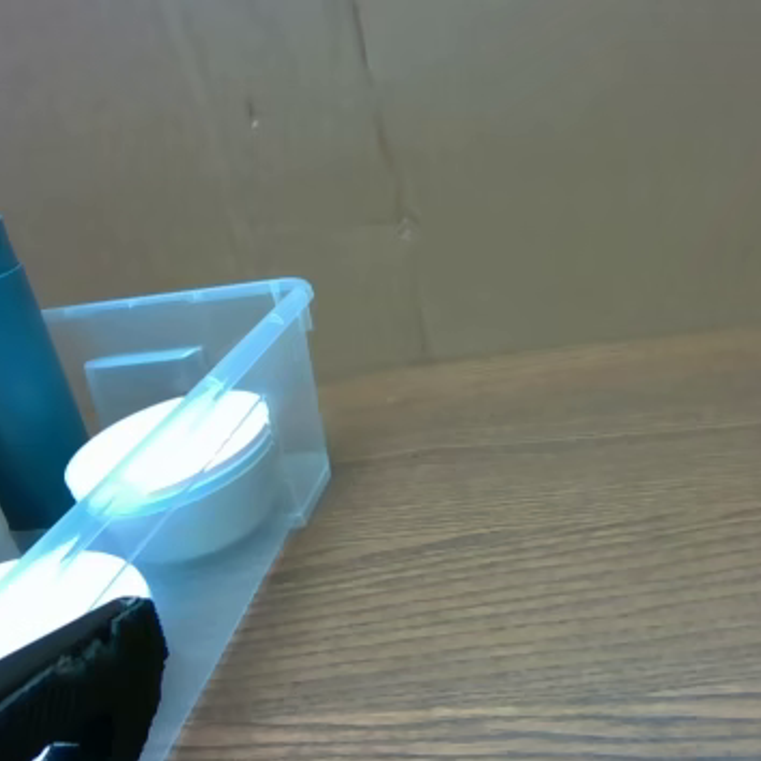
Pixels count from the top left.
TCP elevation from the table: 7.2 inches.
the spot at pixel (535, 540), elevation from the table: 0.0 inches.
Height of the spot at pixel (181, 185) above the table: 7.5 inches.
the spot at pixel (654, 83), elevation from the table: 8.2 inches.
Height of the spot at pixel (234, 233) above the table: 5.6 inches.
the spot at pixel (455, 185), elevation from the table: 6.1 inches.
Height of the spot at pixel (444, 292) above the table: 2.5 inches.
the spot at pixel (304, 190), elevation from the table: 6.7 inches.
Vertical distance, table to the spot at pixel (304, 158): 7.7 inches.
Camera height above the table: 10.0 inches.
